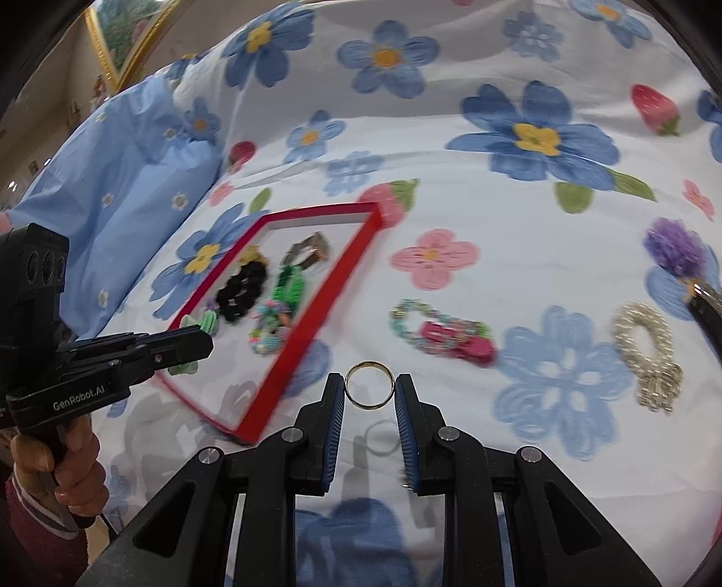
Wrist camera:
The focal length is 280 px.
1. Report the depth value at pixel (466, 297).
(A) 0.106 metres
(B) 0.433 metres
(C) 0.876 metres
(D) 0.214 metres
(D) 0.214 metres
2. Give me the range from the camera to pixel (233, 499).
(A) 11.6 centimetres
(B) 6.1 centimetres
(B) 6.1 centimetres
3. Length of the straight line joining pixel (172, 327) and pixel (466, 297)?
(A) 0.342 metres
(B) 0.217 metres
(A) 0.342 metres
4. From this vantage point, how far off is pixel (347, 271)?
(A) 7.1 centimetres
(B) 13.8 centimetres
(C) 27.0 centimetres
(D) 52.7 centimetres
(C) 27.0 centimetres
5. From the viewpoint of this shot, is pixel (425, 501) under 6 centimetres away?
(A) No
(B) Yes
(A) No
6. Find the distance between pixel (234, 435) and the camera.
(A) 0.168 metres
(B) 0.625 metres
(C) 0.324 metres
(A) 0.168 metres
